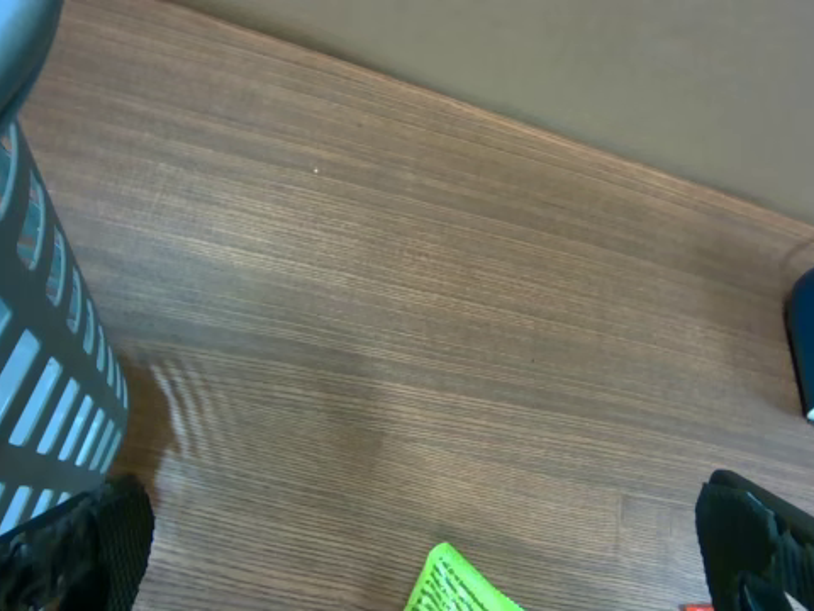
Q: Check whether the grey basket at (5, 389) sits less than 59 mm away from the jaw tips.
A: no
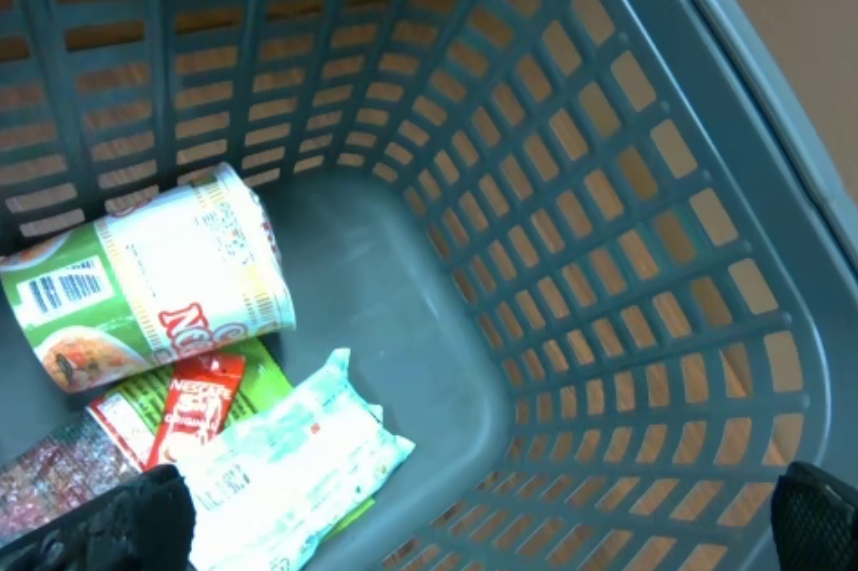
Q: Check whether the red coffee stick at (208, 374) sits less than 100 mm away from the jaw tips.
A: no
